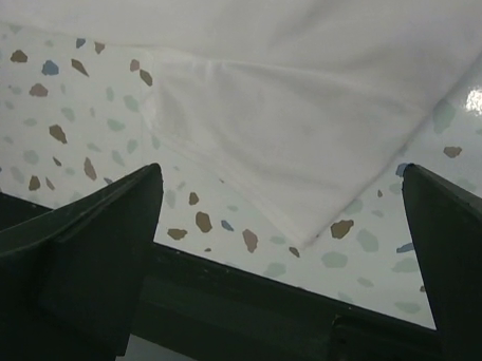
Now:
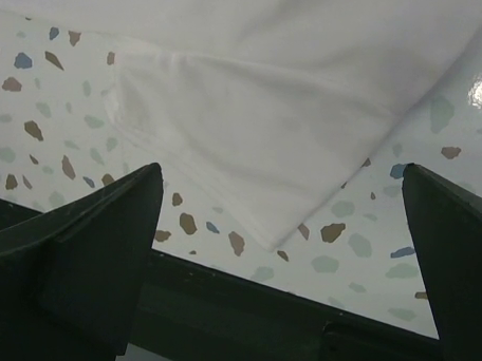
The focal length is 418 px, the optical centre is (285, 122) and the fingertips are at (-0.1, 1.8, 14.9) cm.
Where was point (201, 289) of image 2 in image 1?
[215, 285]
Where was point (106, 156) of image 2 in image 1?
[126, 158]
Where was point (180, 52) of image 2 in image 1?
[214, 59]
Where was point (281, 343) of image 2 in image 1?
[291, 337]
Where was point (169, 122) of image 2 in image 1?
[204, 127]
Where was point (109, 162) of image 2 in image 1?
[129, 163]
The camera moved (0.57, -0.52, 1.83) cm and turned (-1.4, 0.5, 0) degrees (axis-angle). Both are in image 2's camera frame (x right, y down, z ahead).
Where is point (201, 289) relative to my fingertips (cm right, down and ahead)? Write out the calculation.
Match in image 1: (215, 285)
Lens distortion: small
With the camera's turn undone = (215, 285) rotated by (1.4, -0.5, 0) degrees = (212, 274)
Disparity in y = 274 - 289 = -15 px
Pixels from centre = 274 - 122 = 152 px
Depth = (focal length × move down - pixels from centre × move ahead) / disparity = (418 × (-0.52) - 152 × 1.83) / (-15) = (-217.36 - 278.16) / (-15) = -495.52 / (-15) = 33.0 cm
Right of the camera = (x - centre x) × depth / focal length = (201 - 285) × 33.0 / 418 = -6.6 cm
Down from the camera = (y - centre y) × depth / focal length = (289 - 122) × 33.0 / 418 = 13.2 cm
From the fingertips = (right, down, depth) - fingertips = (-6.6, 13.2, 33.0) - (-0.1, 1.8, 14.9) = (-6.5, 11.4, 18.1) cm
If I closed now, would that point be between the fingertips? no
